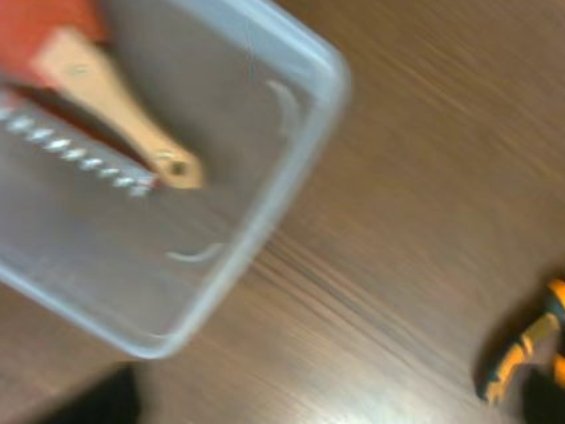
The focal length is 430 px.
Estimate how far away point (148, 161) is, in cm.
30.0
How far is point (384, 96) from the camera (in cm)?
30.6
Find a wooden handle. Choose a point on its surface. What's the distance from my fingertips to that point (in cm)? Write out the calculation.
Where the fingertips would meet: at (324, 384), depth ≈ 9.5 cm
Wooden handle: at (77, 69), depth ≈ 28.5 cm
Ahead = object depth - fingertip depth = 28.5 - 9.5 = 19.0 cm
Right of the fingertips ≈ -16.5 cm
Down from the fingertips ≈ -13.9 cm
Straight-line distance = sqrt(ahead^2 + right^2 + down^2) = sqrt(19.0^2 + (-16.5)^2 + (-13.9)^2) = 28.7 cm
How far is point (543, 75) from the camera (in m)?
0.304
